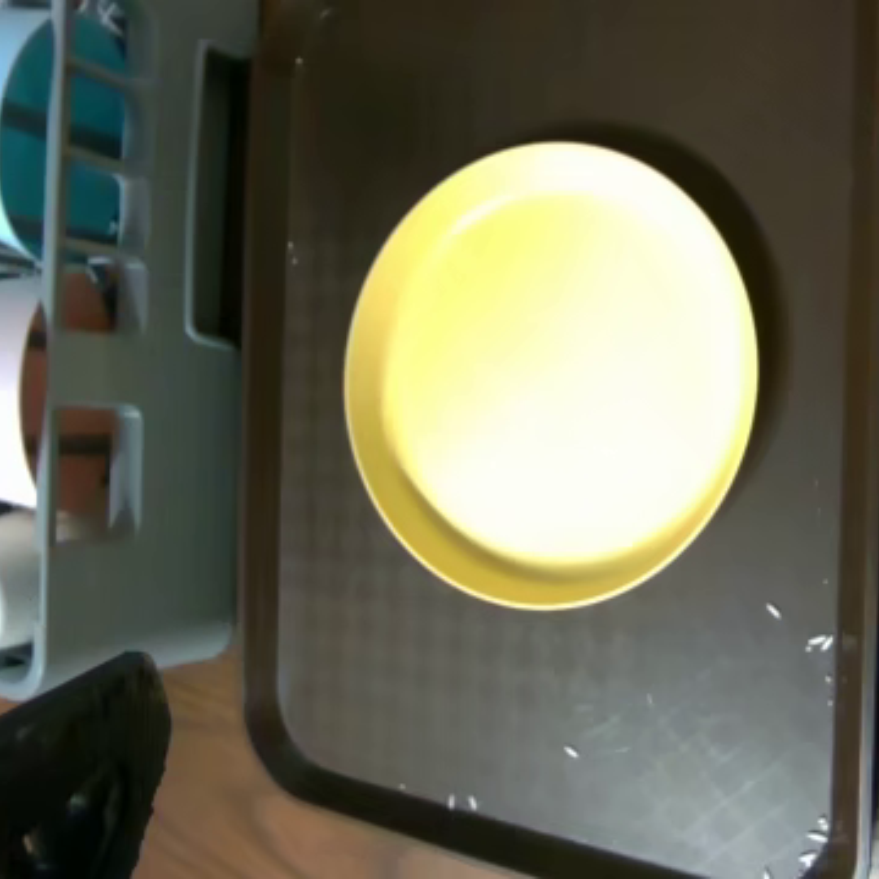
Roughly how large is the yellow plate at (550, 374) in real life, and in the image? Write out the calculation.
Physical size ≈ 19.2 cm
Opposite edges: (550, 145), (550, 609)
Size in the image = 609 - 145 = 464 px
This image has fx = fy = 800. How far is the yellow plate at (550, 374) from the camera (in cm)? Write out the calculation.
Distance from the camera = focal length × physical size / size in the image = 800 × 19.2 / 464 = 33.1 cm
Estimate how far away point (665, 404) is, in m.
0.310
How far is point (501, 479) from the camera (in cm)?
34.5
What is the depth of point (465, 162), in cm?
35.6
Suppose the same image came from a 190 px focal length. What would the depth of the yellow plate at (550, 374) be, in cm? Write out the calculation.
Distance from the camera = focal length × physical size / size in the image = 190 × 19.2 / 464 = 7.9 cm
